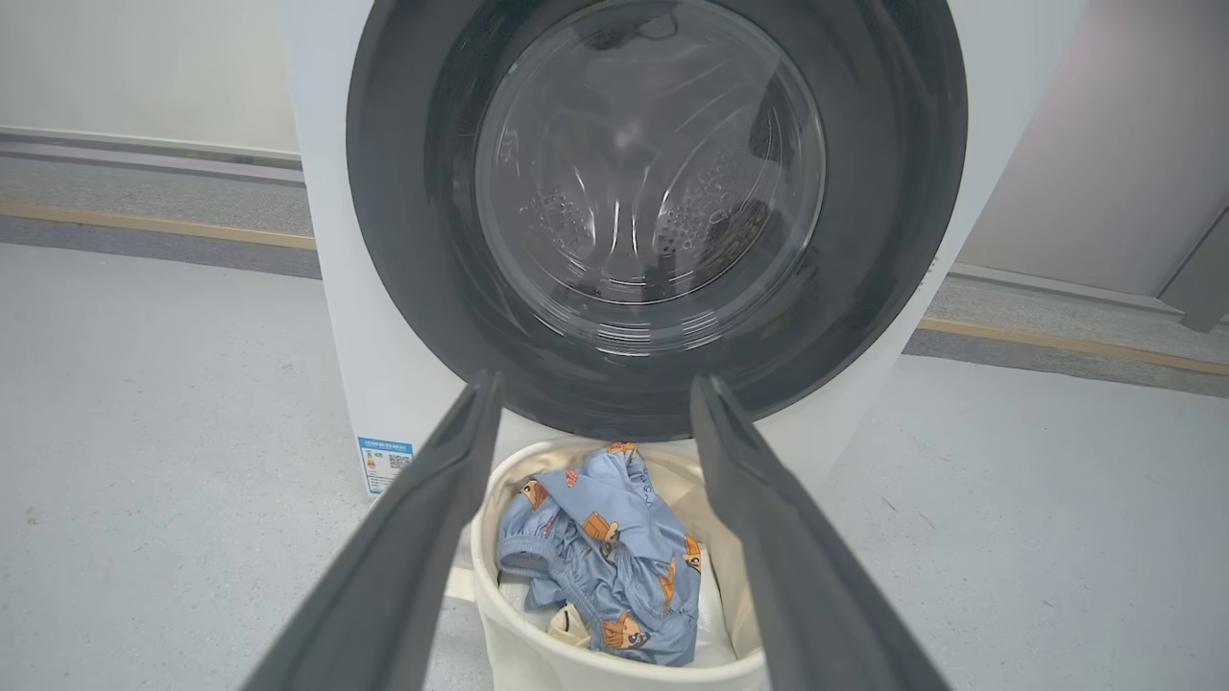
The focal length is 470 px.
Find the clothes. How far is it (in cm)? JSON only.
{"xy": [604, 556], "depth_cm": 45.9}
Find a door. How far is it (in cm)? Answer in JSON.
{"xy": [653, 174], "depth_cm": 42.8}
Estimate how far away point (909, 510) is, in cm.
80.3
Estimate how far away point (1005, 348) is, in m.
1.26
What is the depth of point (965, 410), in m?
1.06
